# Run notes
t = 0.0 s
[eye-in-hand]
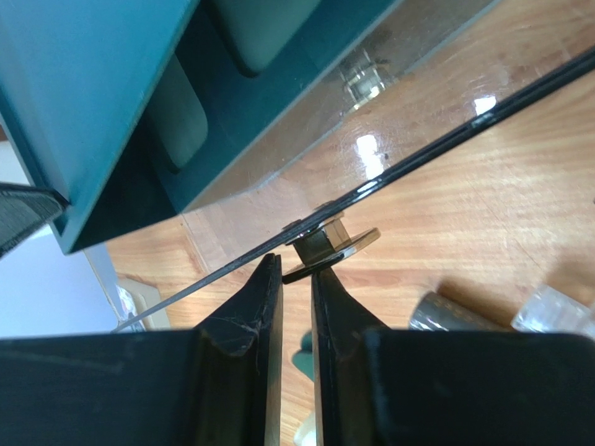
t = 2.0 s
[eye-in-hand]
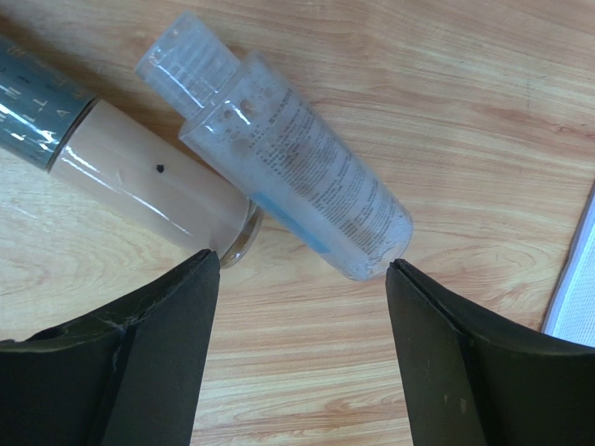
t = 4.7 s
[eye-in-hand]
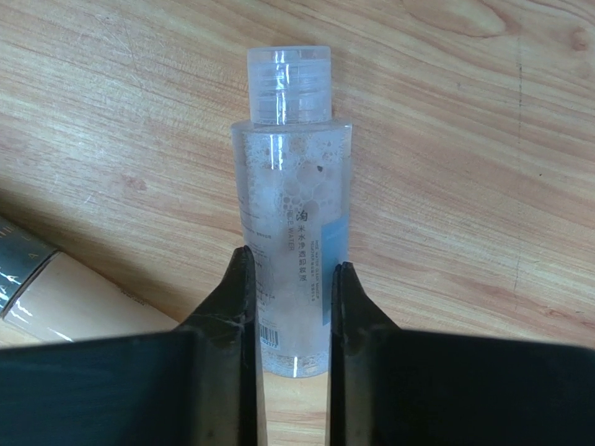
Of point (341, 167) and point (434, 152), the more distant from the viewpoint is point (434, 152).
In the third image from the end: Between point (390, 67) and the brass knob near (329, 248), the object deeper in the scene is point (390, 67).
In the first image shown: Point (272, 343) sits 3 inches from the camera.
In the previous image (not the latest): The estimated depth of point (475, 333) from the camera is 3 inches.
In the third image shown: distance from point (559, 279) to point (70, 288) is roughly 9 inches
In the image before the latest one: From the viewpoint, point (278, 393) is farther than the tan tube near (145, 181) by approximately 3 inches.
